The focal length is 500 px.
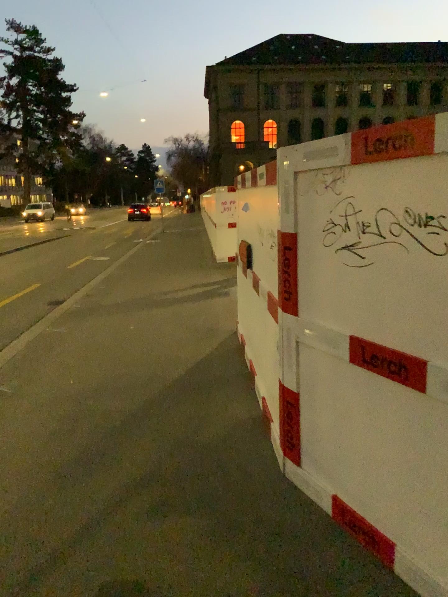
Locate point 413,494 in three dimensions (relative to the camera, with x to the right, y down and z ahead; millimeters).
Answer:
(874, 932, 2279)

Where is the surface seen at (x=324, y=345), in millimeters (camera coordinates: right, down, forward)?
(571, 300, 2793)

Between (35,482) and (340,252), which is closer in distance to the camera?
(340,252)

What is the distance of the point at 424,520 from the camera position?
223 cm

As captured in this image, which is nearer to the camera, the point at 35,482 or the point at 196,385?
the point at 35,482

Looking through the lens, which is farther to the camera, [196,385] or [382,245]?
[196,385]

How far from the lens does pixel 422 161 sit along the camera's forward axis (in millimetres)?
2004

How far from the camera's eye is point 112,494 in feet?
10.4

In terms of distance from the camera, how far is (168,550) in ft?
8.68

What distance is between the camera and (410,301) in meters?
2.17

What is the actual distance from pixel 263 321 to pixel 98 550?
2.07 m

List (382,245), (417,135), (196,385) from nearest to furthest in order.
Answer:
(417,135), (382,245), (196,385)

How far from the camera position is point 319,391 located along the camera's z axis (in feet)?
9.50

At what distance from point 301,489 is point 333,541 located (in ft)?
1.60

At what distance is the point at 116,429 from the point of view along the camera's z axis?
159 inches

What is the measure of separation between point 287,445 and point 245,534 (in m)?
0.64

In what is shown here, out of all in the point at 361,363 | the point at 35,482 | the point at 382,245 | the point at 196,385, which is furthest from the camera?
the point at 196,385

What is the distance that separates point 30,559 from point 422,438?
82.1 inches

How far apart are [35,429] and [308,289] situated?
8.75ft

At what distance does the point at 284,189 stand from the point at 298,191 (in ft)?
0.43

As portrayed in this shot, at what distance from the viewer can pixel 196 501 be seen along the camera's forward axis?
10.1 feet

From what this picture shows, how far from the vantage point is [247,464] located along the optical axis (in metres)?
3.48

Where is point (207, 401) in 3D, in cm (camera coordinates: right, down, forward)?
(-14, 101, 458)
